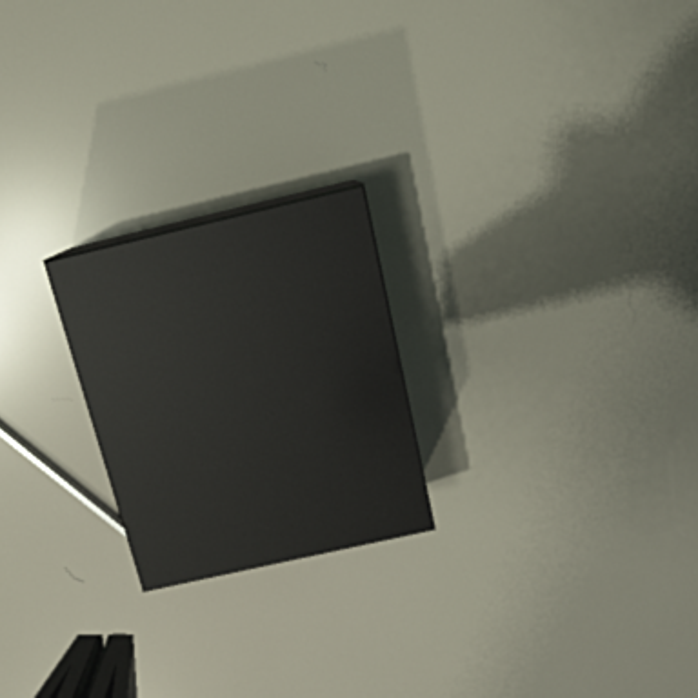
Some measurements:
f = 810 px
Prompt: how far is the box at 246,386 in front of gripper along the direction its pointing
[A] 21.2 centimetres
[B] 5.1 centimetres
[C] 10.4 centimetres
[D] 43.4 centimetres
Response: C

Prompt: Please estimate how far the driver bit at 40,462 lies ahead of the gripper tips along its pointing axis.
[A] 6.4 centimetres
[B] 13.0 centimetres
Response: B

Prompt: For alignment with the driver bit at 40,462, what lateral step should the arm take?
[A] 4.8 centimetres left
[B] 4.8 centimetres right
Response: A

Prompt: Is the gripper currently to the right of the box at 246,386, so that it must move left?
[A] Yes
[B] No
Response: B

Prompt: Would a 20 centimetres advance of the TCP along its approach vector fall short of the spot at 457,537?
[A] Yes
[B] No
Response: B

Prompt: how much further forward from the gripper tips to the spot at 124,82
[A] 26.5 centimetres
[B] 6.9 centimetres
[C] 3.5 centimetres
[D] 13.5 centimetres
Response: D

